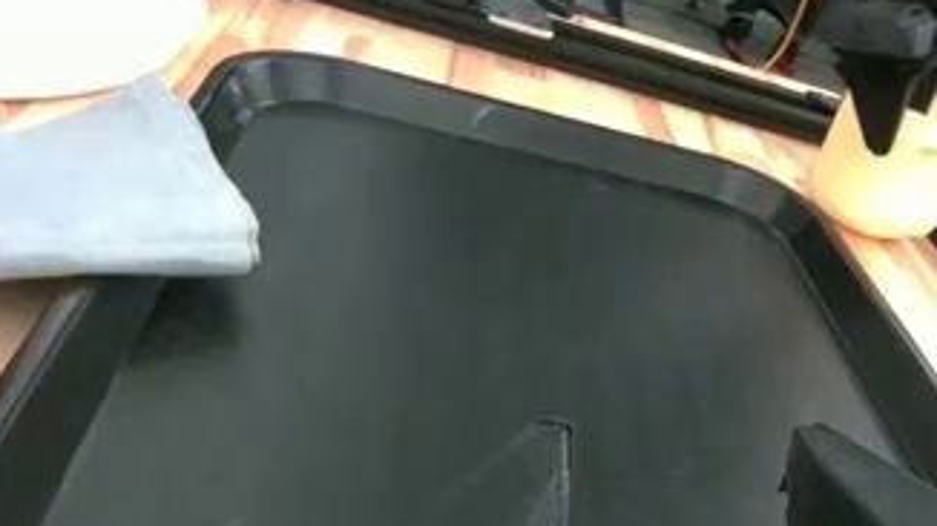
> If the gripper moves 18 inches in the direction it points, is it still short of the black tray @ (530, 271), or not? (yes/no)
No
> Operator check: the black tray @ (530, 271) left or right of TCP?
left
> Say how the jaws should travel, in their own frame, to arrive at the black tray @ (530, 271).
Left: 2.0 inches, down: 3.1 inches and forward: 12.9 inches
